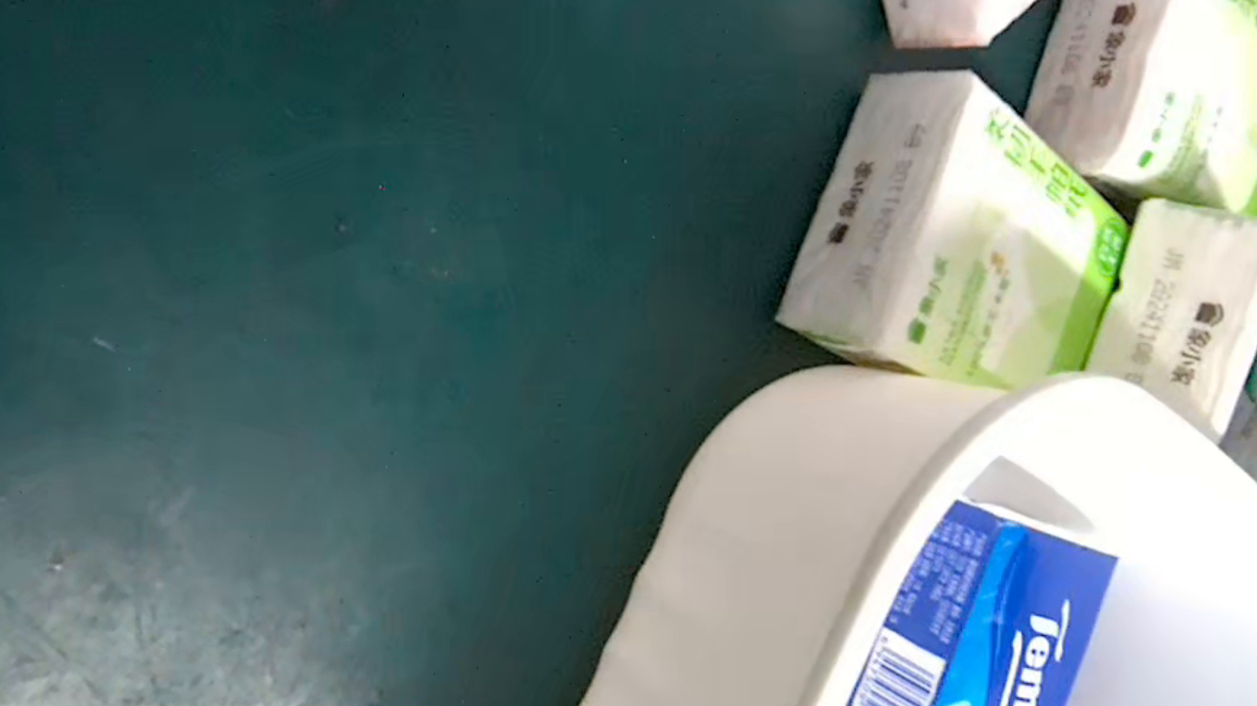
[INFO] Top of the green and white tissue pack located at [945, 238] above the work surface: 1 inch
